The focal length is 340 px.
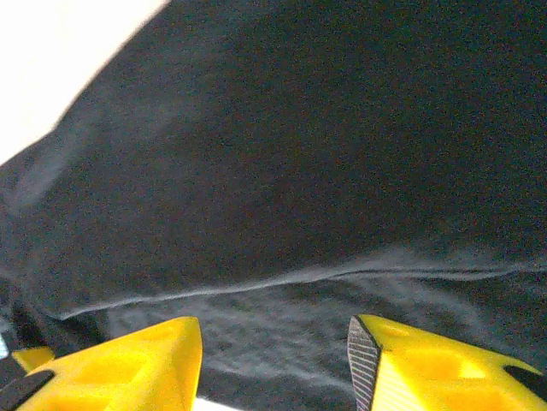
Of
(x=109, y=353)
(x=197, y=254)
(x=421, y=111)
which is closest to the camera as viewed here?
(x=109, y=353)

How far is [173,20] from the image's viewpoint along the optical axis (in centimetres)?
13.0

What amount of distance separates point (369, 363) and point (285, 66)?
0.094 m

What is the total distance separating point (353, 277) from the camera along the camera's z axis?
14.0cm

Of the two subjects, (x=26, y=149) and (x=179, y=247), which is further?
(x=26, y=149)

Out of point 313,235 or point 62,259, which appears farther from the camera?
point 62,259

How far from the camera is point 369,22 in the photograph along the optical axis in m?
0.096

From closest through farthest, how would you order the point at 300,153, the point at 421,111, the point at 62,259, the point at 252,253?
the point at 421,111 → the point at 300,153 → the point at 252,253 → the point at 62,259

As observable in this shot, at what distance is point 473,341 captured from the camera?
0.411 feet

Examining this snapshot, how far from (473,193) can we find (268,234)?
0.260 feet

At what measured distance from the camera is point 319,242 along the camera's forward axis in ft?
0.440

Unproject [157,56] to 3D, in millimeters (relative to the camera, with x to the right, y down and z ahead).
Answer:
(-47, -63, 141)

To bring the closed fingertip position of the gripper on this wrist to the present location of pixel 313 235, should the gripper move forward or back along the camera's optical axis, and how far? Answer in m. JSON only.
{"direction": "forward", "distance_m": 0.042}

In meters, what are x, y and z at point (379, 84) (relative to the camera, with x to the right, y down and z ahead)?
(0.034, -0.037, 0.102)

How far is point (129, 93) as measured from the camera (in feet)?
0.523

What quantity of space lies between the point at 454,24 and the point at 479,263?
0.072 meters

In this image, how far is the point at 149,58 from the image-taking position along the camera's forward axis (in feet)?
0.473

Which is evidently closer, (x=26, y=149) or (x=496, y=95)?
(x=496, y=95)

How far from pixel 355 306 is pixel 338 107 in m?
0.086

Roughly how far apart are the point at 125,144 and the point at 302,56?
0.111 m

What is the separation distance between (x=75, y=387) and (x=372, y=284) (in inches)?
4.37

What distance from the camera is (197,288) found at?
180 mm

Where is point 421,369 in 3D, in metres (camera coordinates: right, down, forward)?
(0.031, 0.033, 0.068)

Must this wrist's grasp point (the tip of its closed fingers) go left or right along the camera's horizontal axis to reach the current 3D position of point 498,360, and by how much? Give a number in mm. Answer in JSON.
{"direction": "right", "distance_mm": 43}

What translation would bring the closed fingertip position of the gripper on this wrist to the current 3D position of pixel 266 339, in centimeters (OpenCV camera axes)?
(-0.3, 4.1, 9.9)

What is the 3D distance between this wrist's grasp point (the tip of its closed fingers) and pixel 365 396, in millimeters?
27

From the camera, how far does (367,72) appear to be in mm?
103
